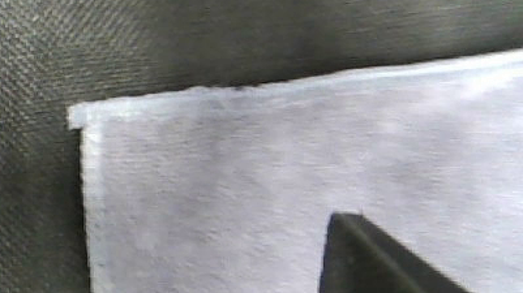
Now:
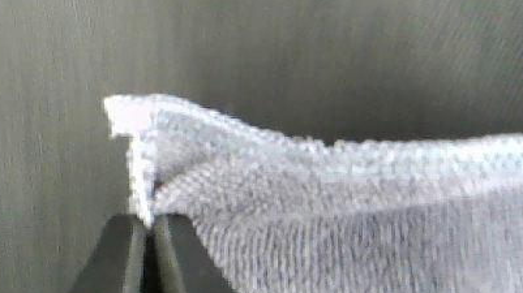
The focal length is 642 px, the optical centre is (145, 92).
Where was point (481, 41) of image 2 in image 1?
out of view
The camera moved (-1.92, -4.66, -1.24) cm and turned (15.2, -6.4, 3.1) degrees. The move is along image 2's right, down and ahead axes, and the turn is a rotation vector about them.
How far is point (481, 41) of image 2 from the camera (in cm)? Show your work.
Match in image 1: out of view, so can't triangulate
Depth by eye ≈ 20.3 cm
